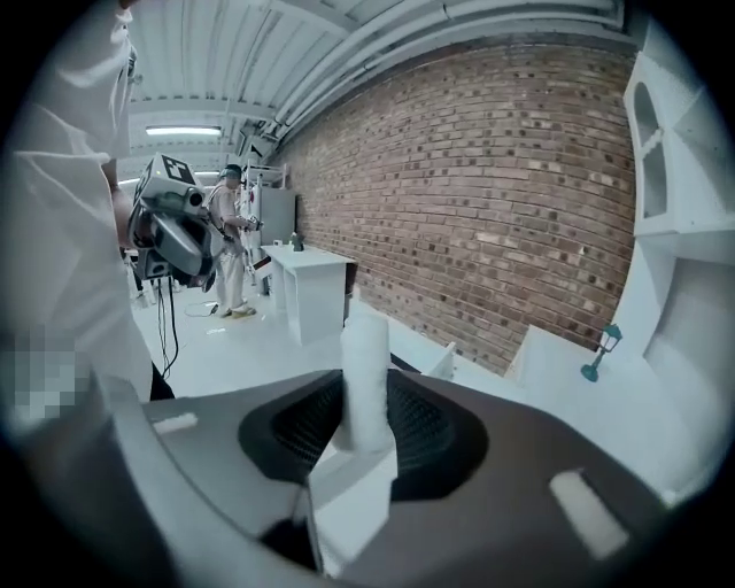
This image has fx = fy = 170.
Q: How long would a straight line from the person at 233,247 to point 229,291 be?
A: around 1.5 ft
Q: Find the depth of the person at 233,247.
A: around 4.7 ft
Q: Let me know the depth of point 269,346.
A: around 4.6 ft
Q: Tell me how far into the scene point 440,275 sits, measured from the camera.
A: around 3.5 ft
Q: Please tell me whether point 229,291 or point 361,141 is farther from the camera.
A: point 229,291
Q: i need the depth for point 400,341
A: around 4.4 ft
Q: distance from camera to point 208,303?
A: around 6.0 ft
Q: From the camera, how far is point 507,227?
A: around 2.4 ft
